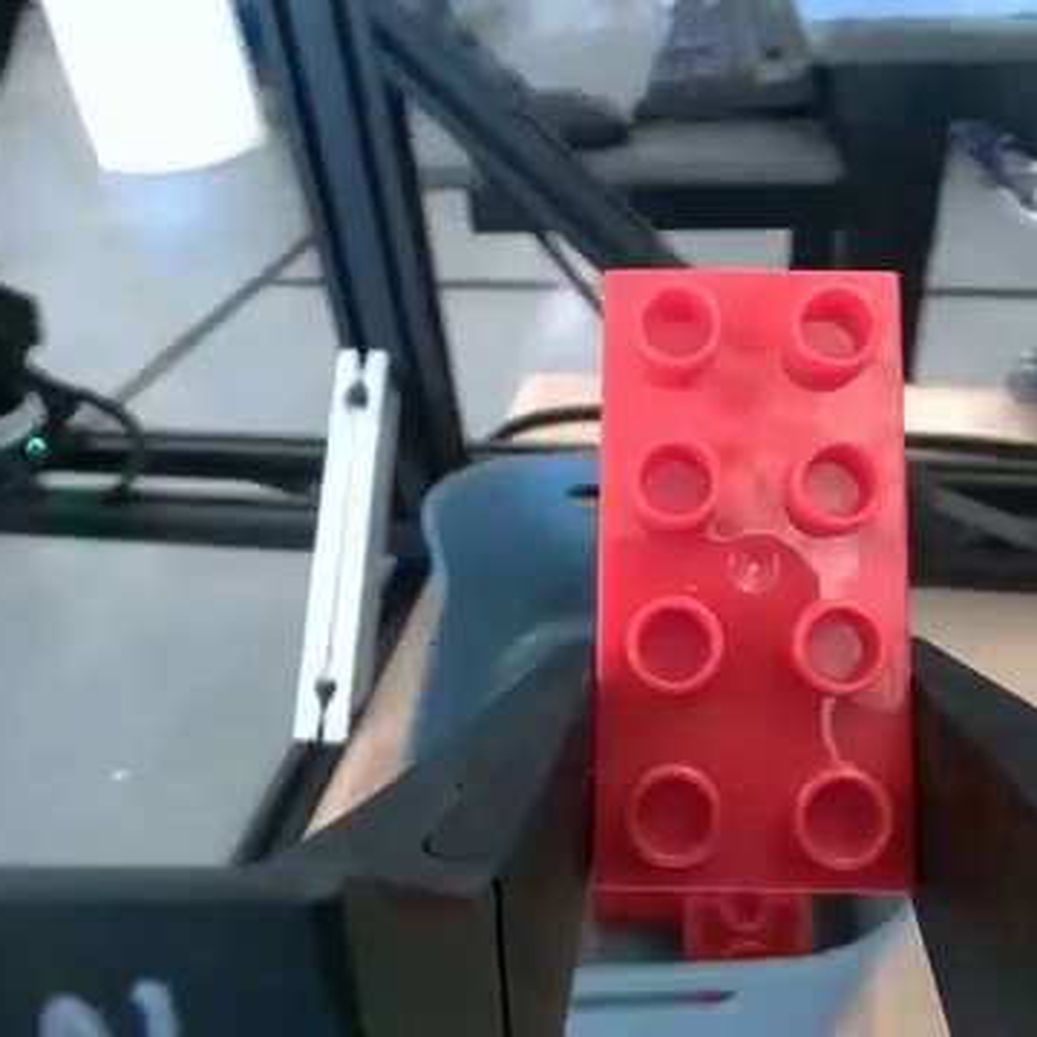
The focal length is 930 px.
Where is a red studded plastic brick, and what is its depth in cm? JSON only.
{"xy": [756, 600], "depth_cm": 9.8}
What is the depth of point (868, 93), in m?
0.683
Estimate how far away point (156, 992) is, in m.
0.036
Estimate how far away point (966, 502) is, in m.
0.408
